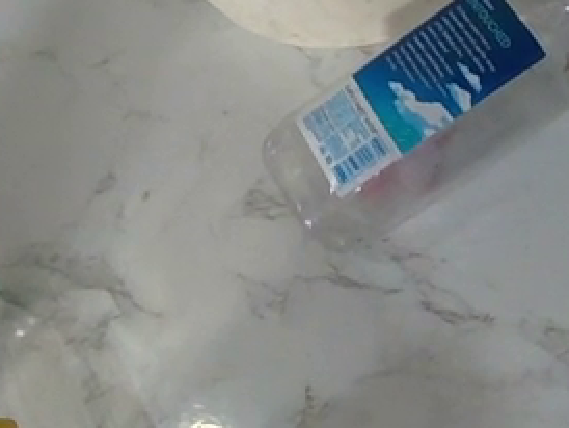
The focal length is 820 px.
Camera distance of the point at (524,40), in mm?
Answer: It's about 283 mm away.
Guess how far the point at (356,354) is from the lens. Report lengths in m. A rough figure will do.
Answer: Depth: 0.33 m.
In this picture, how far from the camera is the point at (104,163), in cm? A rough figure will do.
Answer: 42 cm, roughly.
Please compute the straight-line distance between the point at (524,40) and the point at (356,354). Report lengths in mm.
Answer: 140 mm or so.
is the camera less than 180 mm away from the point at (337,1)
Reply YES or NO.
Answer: NO
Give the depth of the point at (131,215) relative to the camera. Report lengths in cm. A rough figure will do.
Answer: The camera is 40 cm from the point at (131,215).
